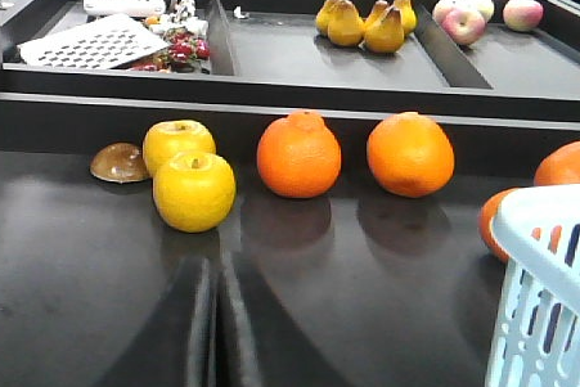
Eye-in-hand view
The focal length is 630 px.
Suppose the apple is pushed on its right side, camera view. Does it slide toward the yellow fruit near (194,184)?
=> Yes
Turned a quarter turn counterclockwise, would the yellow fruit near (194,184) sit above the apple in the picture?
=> No
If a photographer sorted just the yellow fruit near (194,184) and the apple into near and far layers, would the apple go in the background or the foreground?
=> The background
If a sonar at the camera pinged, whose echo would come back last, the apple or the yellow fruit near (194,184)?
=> The apple
